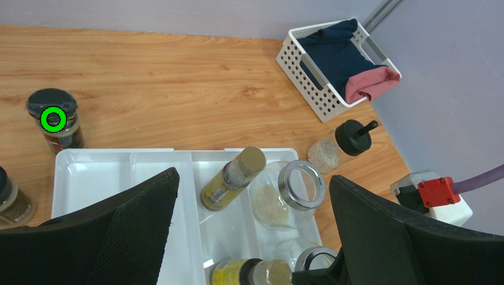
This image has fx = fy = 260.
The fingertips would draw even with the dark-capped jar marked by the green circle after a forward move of 9 cm.
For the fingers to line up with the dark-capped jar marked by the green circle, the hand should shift 20 cm left.
